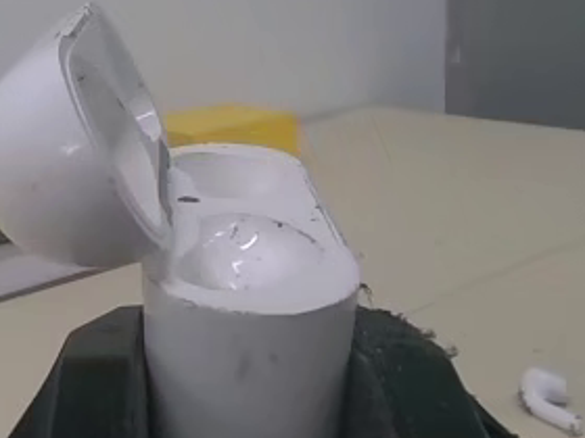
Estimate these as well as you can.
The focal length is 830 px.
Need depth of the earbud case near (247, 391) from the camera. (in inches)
2.9 inches
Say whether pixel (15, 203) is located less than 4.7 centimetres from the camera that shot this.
no
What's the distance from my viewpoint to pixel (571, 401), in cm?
30.3 centimetres
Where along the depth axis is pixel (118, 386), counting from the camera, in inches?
2.8 inches
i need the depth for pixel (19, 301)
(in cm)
42.1 centimetres
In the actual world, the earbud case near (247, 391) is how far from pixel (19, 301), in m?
0.377 metres
